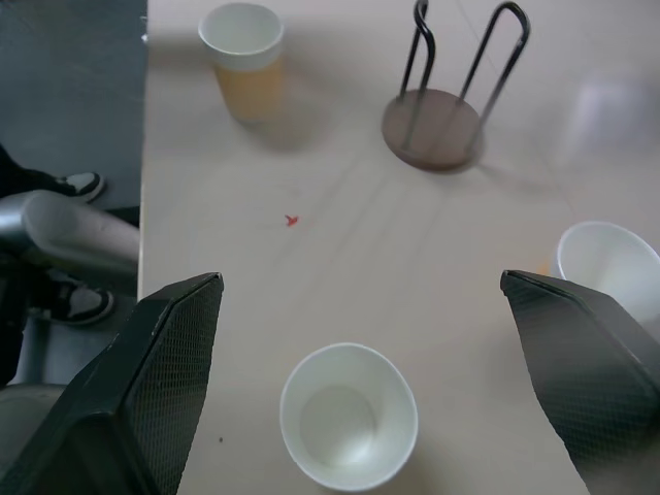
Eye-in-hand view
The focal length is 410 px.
Depth reading at the spot at (185, 123), in centimeters? Answer in JSON. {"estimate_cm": 40.4}
Need depth of the spot at (601, 430) from the camera. I need it in centimeters. Answer in JSON. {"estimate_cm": 6.8}
I'd like to know the distance between the spot at (601, 430) and the spot at (185, 123). I need it in centimeters. Answer in JSON. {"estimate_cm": 41.4}
Give the 3D distance separating the spot at (642, 410) and the spot at (126, 353). I need it in centimeters. Answer in JSON. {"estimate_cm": 8.0}
Could you work out the distance between the spot at (293, 128) and the spot at (509, 177), in centimeters? Answer in JSON. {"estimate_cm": 21.8}
Estimate the camera's range to the spot at (642, 410). I need it in centimeters. Answer in JSON. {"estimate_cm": 6.0}
Tell me the distance from the viewpoint to the spot at (396, 96). I need it in centimeters. Answer in JSON. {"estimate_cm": 43.4}
